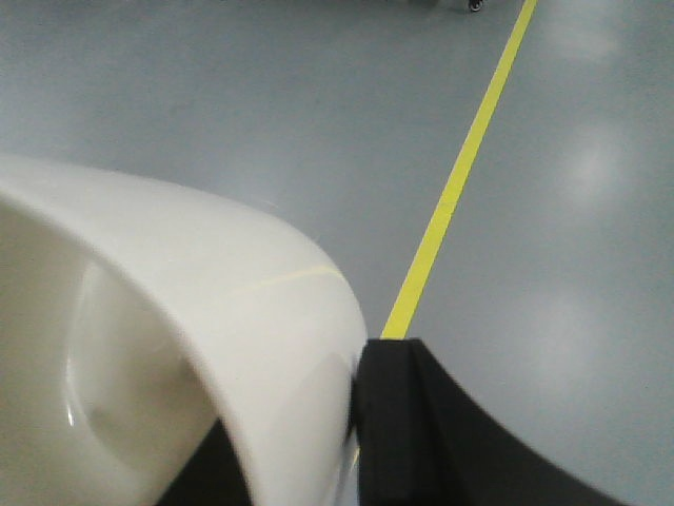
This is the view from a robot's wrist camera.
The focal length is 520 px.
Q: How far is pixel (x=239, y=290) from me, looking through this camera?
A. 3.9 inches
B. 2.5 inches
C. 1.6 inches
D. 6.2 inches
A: A
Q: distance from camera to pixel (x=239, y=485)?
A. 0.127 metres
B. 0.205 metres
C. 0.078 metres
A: C
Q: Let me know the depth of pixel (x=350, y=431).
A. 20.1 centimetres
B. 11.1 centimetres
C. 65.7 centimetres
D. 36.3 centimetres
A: B
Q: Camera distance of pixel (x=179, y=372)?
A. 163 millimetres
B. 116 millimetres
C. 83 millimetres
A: A
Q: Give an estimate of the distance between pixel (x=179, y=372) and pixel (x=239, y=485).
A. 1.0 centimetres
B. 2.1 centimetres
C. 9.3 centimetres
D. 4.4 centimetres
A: C
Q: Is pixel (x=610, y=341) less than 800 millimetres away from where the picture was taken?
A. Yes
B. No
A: B
